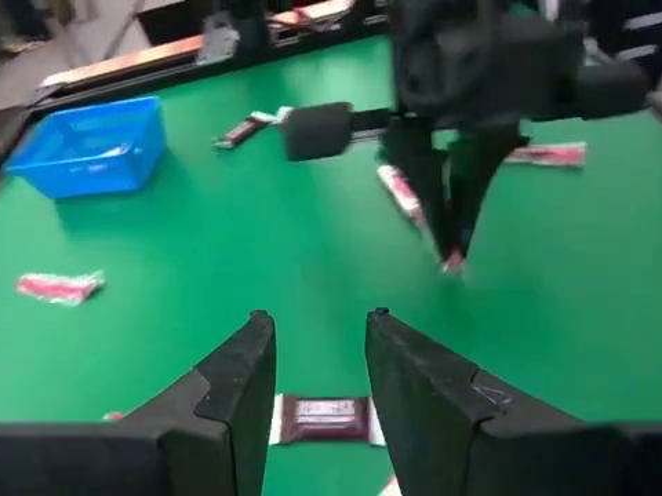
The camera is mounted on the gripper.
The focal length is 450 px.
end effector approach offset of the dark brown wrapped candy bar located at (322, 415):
12.3 cm.
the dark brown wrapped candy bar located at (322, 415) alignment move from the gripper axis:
1.4 cm right / 12.8 cm down.
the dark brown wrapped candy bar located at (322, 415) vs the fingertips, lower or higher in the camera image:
Lower.
